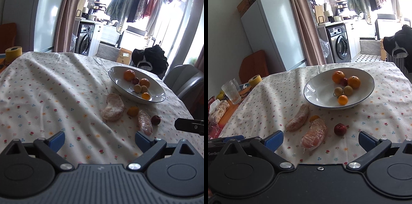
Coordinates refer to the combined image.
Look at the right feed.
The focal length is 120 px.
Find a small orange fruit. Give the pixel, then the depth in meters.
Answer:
(314, 118), 0.277 meters

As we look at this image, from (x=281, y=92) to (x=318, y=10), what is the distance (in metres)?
1.574

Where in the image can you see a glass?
(231, 92)

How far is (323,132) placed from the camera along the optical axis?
0.236m

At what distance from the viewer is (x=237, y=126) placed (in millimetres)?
380

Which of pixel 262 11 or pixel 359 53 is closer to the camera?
pixel 262 11

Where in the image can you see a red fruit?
(340,129)

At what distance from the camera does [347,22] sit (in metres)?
1.780

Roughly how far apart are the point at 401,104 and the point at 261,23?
4.070 feet

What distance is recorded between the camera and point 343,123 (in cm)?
25.8

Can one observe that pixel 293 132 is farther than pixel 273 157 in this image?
Yes

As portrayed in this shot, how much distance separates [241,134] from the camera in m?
0.336

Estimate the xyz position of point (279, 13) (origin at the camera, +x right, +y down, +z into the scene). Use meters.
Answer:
(-0.321, -0.864, 0.881)

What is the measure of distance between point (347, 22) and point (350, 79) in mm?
2117

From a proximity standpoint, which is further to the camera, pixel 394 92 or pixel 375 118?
pixel 394 92

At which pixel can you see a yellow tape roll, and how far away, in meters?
[255, 79], 0.608 meters

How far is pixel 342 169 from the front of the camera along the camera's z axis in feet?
0.170

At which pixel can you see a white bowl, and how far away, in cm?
(317,92), 36.6 cm

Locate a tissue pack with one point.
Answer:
(218,110)

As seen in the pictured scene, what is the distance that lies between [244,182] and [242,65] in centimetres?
149.7

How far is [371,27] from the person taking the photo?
2000 mm

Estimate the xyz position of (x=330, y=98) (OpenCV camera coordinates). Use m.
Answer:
(0.059, -0.010, 0.333)

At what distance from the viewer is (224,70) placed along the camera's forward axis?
1.068m
